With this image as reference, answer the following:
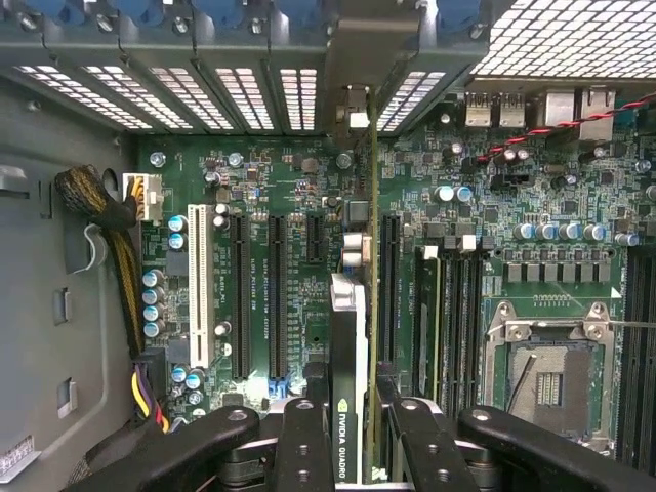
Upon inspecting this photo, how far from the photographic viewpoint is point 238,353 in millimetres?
222

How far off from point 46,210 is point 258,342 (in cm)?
12.1

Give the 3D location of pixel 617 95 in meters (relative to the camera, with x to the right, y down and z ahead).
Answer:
(0.146, -0.078, 0.201)

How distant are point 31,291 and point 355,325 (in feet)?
0.387

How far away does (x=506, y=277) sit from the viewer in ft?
0.744

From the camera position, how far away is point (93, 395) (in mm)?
187

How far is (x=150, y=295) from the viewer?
21.4 centimetres

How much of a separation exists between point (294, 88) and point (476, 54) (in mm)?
62

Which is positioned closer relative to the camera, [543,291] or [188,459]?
[188,459]

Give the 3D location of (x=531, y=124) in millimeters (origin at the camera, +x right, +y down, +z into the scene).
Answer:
(108, -67, 212)

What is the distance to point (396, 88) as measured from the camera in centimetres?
14.2

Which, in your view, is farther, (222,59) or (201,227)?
(201,227)

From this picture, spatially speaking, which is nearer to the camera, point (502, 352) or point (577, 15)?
point (577, 15)

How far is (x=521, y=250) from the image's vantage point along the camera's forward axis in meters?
0.229

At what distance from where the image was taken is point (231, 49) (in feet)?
0.368

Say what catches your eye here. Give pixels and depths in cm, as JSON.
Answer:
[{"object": "motherboard", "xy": [257, 175], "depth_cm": 22.1}, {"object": "gpu", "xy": [347, 338], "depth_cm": 13.0}]

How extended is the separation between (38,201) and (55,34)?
67 mm

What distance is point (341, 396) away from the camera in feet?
0.423
